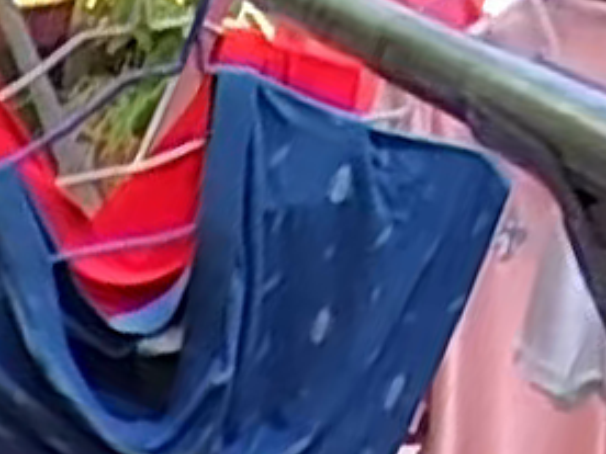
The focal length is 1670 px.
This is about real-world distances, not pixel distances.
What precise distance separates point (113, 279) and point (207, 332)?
0.335ft

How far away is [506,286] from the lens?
147.2cm

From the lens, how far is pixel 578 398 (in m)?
1.227

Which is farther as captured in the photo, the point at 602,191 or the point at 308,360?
the point at 308,360

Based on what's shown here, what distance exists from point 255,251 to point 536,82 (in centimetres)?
45.9

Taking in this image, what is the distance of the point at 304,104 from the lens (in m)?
1.081

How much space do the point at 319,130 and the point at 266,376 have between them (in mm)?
161

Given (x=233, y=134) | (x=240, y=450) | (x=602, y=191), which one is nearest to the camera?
(x=602, y=191)

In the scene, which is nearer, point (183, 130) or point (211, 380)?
point (211, 380)

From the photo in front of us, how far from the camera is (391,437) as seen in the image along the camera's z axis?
112.7 centimetres

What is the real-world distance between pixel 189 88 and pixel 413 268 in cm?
18.2

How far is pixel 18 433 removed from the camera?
1018 mm

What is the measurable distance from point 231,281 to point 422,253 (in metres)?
0.130

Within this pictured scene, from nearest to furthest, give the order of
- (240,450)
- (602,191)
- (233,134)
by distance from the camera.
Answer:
1. (602,191)
2. (233,134)
3. (240,450)

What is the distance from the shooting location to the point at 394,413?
111.4 centimetres

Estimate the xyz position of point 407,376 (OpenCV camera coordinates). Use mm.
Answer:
(67, 97, 1098)

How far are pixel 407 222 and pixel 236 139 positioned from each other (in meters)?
0.155

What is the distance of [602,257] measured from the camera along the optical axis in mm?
568

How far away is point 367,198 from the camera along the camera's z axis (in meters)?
1.051

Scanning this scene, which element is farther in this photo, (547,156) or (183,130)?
(183,130)

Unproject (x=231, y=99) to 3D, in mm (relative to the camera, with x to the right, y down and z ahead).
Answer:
(-41, -73, 957)

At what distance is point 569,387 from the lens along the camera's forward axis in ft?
3.973

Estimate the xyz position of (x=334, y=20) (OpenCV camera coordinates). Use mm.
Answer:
(14, -93, 760)
